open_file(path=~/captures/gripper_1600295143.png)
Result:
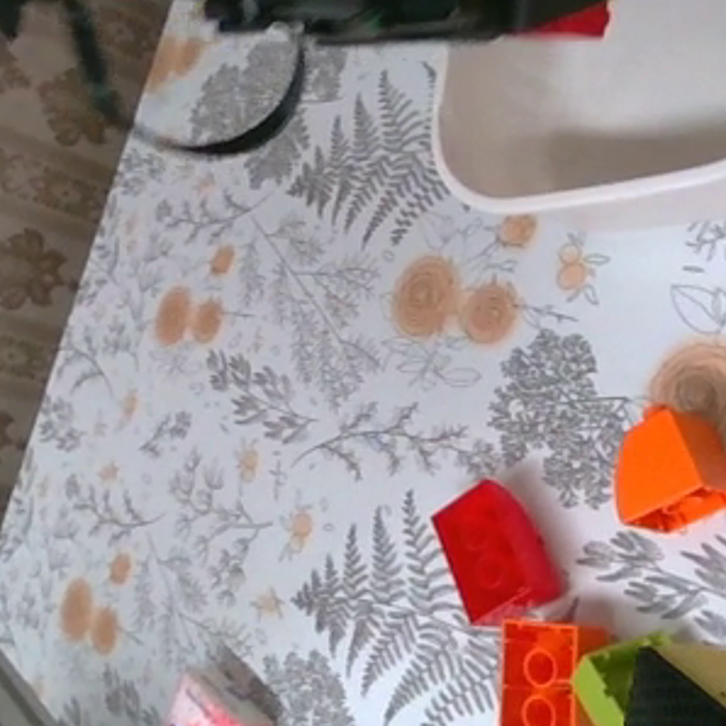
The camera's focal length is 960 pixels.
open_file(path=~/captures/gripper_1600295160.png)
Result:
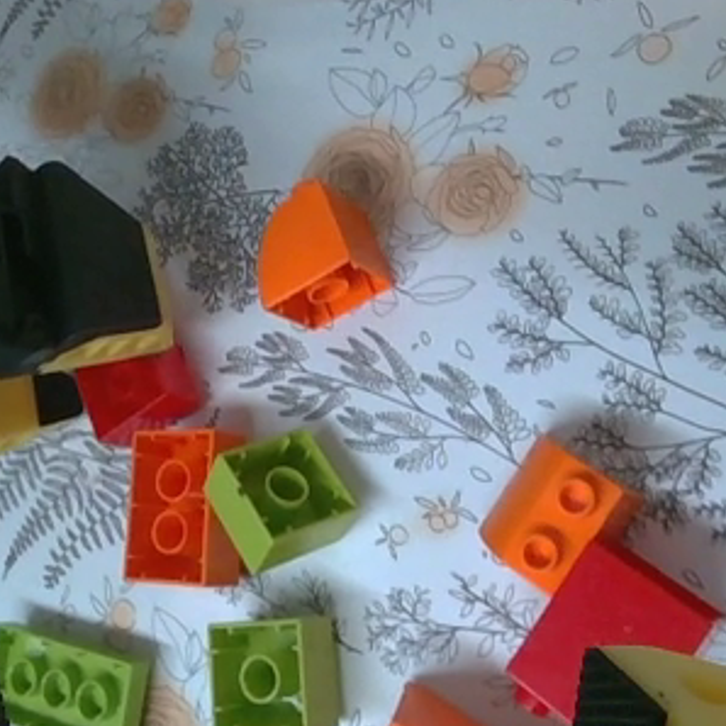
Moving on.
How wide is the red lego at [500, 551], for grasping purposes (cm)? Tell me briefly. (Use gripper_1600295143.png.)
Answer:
3.8 cm
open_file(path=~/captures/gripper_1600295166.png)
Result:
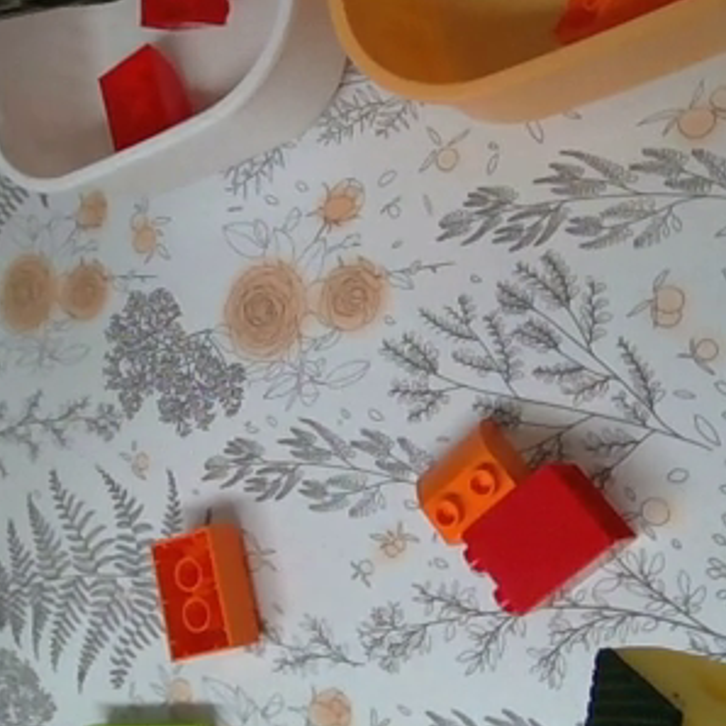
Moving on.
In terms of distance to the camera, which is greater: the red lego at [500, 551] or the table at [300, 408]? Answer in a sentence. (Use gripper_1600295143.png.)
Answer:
The table is the farther one.
